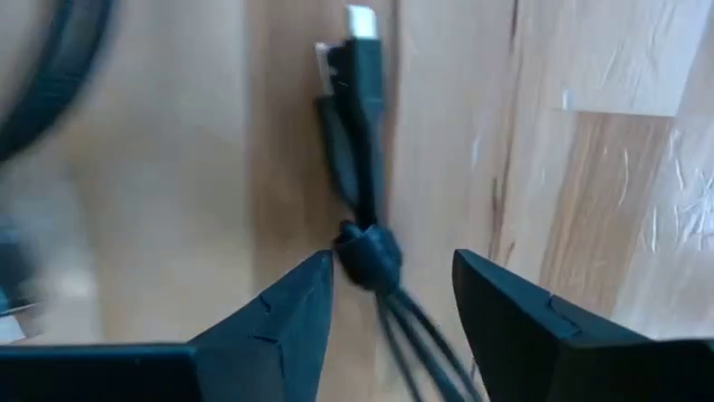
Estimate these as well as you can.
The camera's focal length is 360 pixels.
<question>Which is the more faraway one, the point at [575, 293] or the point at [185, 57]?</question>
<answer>The point at [575, 293]</answer>
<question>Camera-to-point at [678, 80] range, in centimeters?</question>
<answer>About 11.3 cm</answer>
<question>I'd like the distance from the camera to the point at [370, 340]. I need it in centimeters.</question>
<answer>About 13.6 cm</answer>
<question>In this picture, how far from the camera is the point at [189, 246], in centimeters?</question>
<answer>About 12.2 cm</answer>
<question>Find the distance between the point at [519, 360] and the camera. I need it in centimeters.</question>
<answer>About 7.0 cm</answer>
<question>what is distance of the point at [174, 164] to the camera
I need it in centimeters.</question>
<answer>About 11.4 cm</answer>
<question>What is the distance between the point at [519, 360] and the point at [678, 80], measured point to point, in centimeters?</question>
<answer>About 10.7 cm</answer>
